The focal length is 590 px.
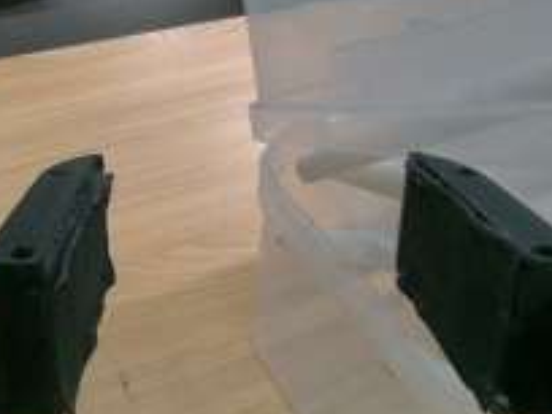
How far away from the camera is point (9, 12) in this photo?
1667 millimetres

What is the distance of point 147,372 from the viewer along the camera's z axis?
26.6 centimetres

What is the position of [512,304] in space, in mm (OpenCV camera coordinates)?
(29, 12, 78)

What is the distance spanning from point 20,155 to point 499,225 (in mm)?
337

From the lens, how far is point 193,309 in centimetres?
29.5

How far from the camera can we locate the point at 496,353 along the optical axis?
0.081m

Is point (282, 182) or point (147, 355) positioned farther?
point (147, 355)

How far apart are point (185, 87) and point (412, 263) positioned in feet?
1.179

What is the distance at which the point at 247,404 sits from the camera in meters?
0.263

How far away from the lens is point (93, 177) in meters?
0.091

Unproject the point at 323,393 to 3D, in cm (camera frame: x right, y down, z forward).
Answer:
(1.7, 7.2, 23.7)

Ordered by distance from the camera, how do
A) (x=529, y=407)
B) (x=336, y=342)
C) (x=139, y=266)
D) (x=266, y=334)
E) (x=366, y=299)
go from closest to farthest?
(x=529, y=407) → (x=366, y=299) → (x=336, y=342) → (x=266, y=334) → (x=139, y=266)

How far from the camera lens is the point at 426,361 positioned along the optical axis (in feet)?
0.581

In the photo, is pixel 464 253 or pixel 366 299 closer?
pixel 464 253

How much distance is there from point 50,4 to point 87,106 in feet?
5.078

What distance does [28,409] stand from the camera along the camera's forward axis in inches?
2.88

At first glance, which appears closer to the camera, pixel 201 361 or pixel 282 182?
pixel 282 182

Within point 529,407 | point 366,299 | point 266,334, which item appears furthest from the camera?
point 266,334

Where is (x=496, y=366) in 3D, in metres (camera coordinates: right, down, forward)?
(0.028, 0.020, 0.081)

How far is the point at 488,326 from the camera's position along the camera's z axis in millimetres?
83

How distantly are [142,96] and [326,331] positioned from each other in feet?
0.875

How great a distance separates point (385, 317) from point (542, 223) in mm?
105

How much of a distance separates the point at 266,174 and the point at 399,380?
86 mm
